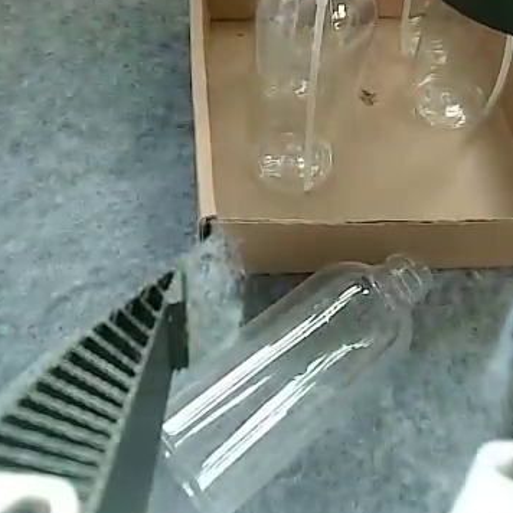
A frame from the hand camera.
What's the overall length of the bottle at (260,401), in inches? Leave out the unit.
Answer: 4.8
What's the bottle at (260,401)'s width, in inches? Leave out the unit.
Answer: 1.7
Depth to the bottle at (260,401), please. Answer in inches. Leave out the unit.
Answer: 9.1
